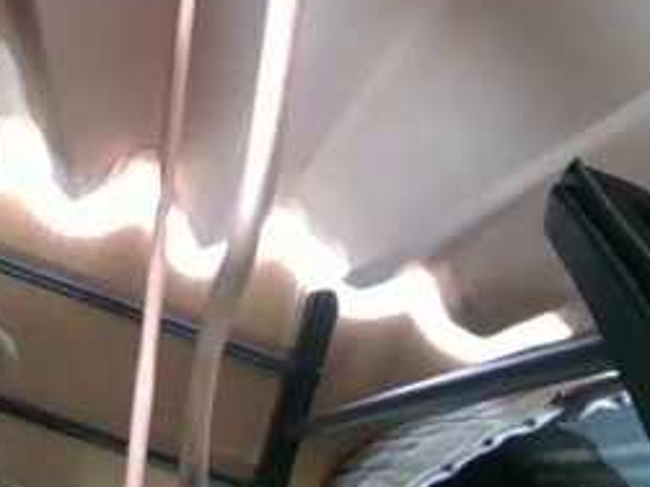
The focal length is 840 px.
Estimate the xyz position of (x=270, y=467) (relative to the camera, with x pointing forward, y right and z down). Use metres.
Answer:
(1.022, -0.068, 0.269)

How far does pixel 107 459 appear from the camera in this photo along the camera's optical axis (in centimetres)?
98.0

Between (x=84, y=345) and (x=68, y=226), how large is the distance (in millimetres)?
149

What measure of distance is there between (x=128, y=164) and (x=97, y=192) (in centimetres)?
5.3

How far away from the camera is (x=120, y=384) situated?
100.2 centimetres

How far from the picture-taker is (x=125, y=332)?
3.325ft

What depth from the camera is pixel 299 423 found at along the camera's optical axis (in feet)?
3.195

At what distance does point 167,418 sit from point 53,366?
0.498 ft

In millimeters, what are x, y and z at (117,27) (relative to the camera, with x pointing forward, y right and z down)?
(678, -172, -179)

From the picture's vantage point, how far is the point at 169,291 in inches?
41.05

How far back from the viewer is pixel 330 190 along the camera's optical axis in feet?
3.198

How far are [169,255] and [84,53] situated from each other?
37.8cm

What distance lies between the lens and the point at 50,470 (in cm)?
95.9

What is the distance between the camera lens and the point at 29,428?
96.1 centimetres

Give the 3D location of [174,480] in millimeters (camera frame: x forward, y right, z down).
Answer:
(1003, -182, 285)

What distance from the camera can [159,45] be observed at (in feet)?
2.348

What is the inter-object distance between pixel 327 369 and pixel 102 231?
1.084 ft
